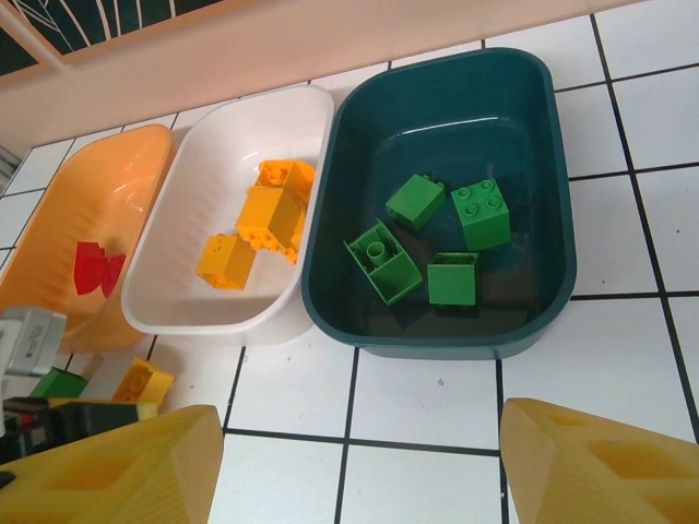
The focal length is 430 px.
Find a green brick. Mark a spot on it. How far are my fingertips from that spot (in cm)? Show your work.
Where the fingertips would meet: pixel (358, 425), depth ≈ 9.3 cm
Green brick: pixel (482, 207), depth ≈ 29.4 cm
Forward = object depth - fingertip depth = 29.4 - 9.3 = 20.1 cm
Right of the fingertips ≈ 8.9 cm
Down from the fingertips ≈ -7.4 cm
Distance = sqrt(forward^2 + right^2 + down^2) = sqrt(20.1^2 + 8.9^2 + (-7.4)^2) = 23.2 cm
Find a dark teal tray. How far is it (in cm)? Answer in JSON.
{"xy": [466, 119], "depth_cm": 38.1}
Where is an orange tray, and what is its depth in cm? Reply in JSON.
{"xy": [101, 195], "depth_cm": 51.4}
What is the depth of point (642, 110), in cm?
33.6
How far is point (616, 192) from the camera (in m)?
0.31
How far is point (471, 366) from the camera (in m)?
0.29
